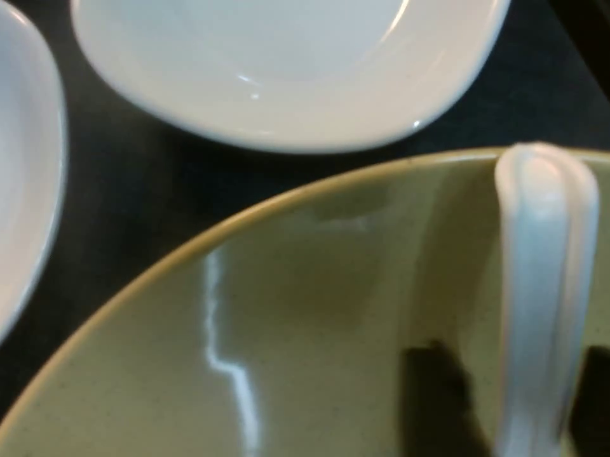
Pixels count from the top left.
The camera sees the spot at pixel (154, 220) at a depth of 19.8 cm.
The spot at pixel (174, 308) has a depth from the camera of 13.0 cm.
The spot at pixel (67, 159) has a depth from the camera of 20.4 cm.
Seen from the camera, the spot at pixel (79, 114) lies at a depth of 20.6 cm.
The spot at pixel (174, 308) lies at a distance from the spot at pixel (79, 114) of about 10.9 cm.
The 3D distance between the spot at pixel (106, 286) and the spot at pixel (504, 108) comes to 14.5 cm.
From where the picture was taken, the spot at pixel (440, 146) is about 19.2 cm away.
